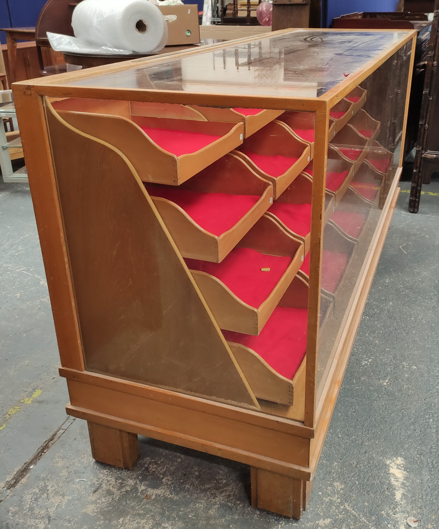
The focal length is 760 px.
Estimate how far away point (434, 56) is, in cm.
375.4
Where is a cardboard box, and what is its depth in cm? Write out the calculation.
Pixel: (231, 31)
Endpoints: (199, 33), (270, 30)
Size in pixels = √((270 - 199)² + (33 - 30)²) = 71 px
Real size ≈ 43.0 cm
Depth = focal length · real size / size in pixels = 760 · 43.0 / 71 = 460.3 cm
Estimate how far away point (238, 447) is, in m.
2.003
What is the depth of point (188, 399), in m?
2.003
